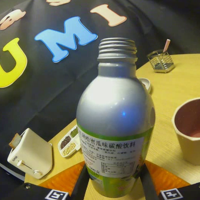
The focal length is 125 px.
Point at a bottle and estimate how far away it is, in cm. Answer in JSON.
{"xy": [115, 104], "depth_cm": 7.3}
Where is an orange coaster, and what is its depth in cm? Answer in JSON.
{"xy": [168, 179], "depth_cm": 9.1}
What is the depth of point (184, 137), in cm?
13.2
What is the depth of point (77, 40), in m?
0.621
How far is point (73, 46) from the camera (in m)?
0.620
